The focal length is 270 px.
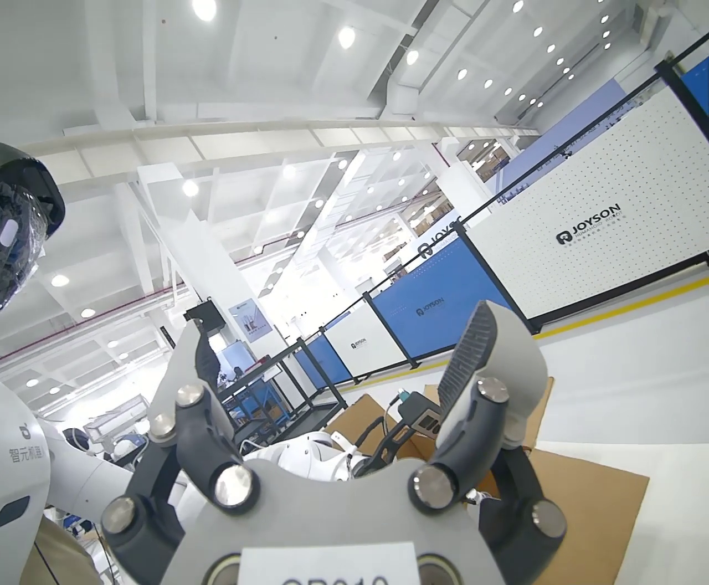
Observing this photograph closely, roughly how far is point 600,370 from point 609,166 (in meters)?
1.28

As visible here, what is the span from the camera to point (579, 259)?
1.86 meters

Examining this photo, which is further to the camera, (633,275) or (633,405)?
(633,275)

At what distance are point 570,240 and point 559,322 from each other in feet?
2.29

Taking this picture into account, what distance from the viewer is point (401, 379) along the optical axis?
3357mm

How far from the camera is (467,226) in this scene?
93.30 inches

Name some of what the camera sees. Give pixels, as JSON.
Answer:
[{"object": "box", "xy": [581, 488]}]

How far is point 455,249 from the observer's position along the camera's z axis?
2492 mm

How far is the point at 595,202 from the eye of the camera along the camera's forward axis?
1664mm

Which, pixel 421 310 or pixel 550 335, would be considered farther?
pixel 421 310

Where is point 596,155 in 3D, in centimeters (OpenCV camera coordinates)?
(163.0, -92.0, 155.4)

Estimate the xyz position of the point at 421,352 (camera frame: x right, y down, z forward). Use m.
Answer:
(0.961, 0.706, 3.343)

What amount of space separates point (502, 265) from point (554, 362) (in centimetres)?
88.0

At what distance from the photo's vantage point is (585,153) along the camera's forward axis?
1.59 m

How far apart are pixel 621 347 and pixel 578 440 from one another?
712mm

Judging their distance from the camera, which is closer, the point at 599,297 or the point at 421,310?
the point at 599,297

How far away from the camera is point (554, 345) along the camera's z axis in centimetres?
190.1

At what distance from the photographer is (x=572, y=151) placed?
5.393 feet
